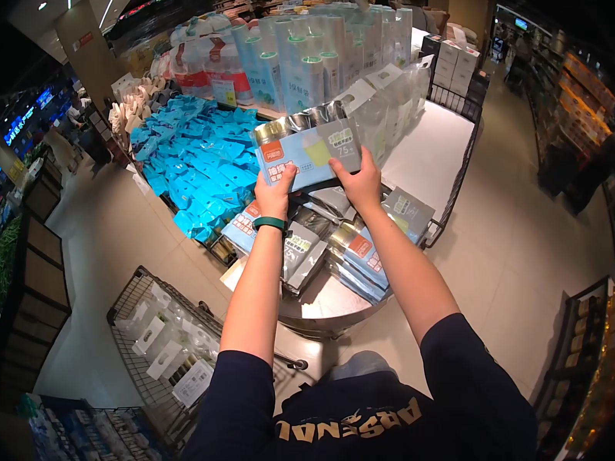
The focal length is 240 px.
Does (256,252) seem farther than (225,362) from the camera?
Yes

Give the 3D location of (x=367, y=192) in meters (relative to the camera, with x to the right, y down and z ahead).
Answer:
(0.115, -0.073, 0.440)

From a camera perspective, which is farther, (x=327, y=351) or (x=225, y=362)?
(x=327, y=351)

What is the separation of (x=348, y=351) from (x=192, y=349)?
93.7 cm

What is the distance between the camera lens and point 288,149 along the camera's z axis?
0.450 m

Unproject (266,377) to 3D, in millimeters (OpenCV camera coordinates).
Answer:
(-56, 203, 278)

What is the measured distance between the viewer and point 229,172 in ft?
1.845

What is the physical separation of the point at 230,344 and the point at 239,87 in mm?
738

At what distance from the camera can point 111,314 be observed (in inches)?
30.40

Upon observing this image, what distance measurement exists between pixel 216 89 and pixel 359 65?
0.512 m

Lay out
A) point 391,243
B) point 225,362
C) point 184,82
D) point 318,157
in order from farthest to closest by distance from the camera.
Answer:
point 184,82 > point 318,157 > point 391,243 > point 225,362

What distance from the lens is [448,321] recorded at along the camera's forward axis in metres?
0.289

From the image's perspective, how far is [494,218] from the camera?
1.458 m

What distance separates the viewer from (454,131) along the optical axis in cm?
78.6

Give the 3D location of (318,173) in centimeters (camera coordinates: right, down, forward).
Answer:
(2.1, -11.1, 45.6)

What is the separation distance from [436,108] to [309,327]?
3.538 ft

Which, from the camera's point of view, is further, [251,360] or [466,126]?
[466,126]

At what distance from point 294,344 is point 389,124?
55.23 inches

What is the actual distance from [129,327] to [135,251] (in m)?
1.480

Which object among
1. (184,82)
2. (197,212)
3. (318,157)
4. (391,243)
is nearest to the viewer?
(391,243)

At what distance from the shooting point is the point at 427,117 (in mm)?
835

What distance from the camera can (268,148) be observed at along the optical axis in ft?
1.479

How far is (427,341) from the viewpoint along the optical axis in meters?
0.287
